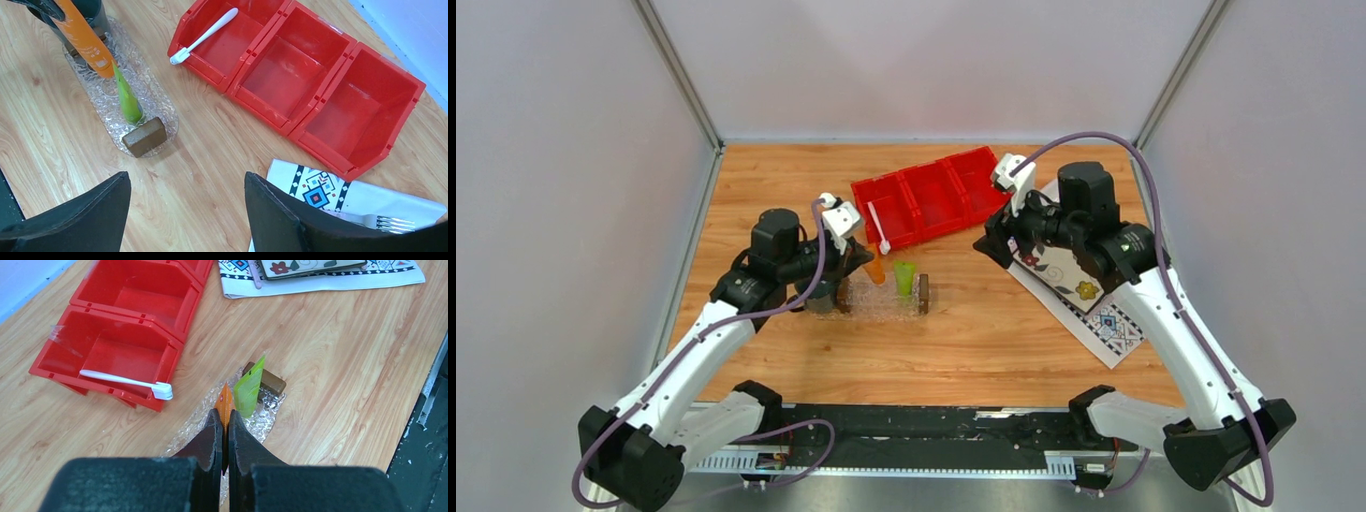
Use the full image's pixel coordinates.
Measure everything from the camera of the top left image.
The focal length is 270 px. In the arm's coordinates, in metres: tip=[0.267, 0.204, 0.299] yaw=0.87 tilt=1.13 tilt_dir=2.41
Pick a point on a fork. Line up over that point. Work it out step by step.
Fork: at (388, 220)
Spot straight below the gripper: (174, 202)
Gap right in the image ~ 0.337 m
Gap up in the image ~ -0.029 m
Image right, in the arm's axes = (cos(yaw), sin(yaw)) = (cos(0.87), sin(0.87)) = (0.645, 0.764)
Image up, in the arm's axes = (-sin(yaw), cos(yaw)) = (-0.764, 0.645)
Move = gap right * image right + gap up * image up = 0.337 * (0.645, 0.764) + (-0.029) * (-0.764, 0.645) = (0.240, 0.239) m
Goal = tip + move = (0.267, 0.204) + (0.240, 0.239) = (0.507, 0.443) m
Length of the move = sqrt(0.240**2 + 0.239**2) = 0.339 m
Already lined up (within 0.02 m)? 0.339 >= 0.02, so no
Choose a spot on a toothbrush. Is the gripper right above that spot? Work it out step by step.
Toothbrush: at (206, 34)
Spot straight below the gripper: (174, 202)
Gap right in the image ~ 0.049 m
Gap up in the image ~ 0.277 m
Image right, in the arm's axes = (cos(yaw), sin(yaw)) = (cos(0.87), sin(0.87)) = (0.645, 0.764)
Image up, in the arm's axes = (-sin(yaw), cos(yaw)) = (-0.764, 0.645)
Move = gap right * image right + gap up * image up = 0.049 * (0.645, 0.764) + 0.277 * (-0.764, 0.645) = (-0.180, 0.216) m
Goal = tip + move = (0.267, 0.204) + (-0.180, 0.216) = (0.087, 0.420) m
Length of the move = sqrt((-0.180)**2 + 0.216**2) = 0.281 m
Lined up (within 0.02 m)? 0.281 >= 0.02, so no
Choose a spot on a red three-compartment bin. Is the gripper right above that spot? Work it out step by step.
Red three-compartment bin: at (306, 83)
Spot straight below the gripper: (174, 202)
Gap right in the image ~ 0.233 m
Gap up in the image ~ 0.209 m
Image right, in the arm's axes = (cos(yaw), sin(yaw)) = (cos(0.87), sin(0.87)) = (0.645, 0.764)
Image up, in the arm's axes = (-sin(yaw), cos(yaw)) = (-0.764, 0.645)
Move = gap right * image right + gap up * image up = 0.233 * (0.645, 0.764) + 0.209 * (-0.764, 0.645) = (-0.009, 0.313) m
Goal = tip + move = (0.267, 0.204) + (-0.009, 0.313) = (0.258, 0.517) m
Length of the move = sqrt((-0.009)**2 + 0.313**2) = 0.313 m
Lined up (within 0.02 m)? 0.313 >= 0.02, so no
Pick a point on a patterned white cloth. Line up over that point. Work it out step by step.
Patterned white cloth: at (324, 192)
Spot straight below the gripper: (174, 202)
Gap right in the image ~ 0.240 m
Gap up in the image ~ 0.015 m
Image right, in the arm's axes = (cos(yaw), sin(yaw)) = (cos(0.87), sin(0.87)) = (0.645, 0.764)
Image up, in the arm's axes = (-sin(yaw), cos(yaw)) = (-0.764, 0.645)
Move = gap right * image right + gap up * image up = 0.240 * (0.645, 0.764) + 0.015 * (-0.764, 0.645) = (0.143, 0.193) m
Goal = tip + move = (0.267, 0.204) + (0.143, 0.193) = (0.410, 0.397) m
Length of the move = sqrt(0.143**2 + 0.193**2) = 0.240 m
Already lined up (within 0.02 m)? 0.240 >= 0.02, so no
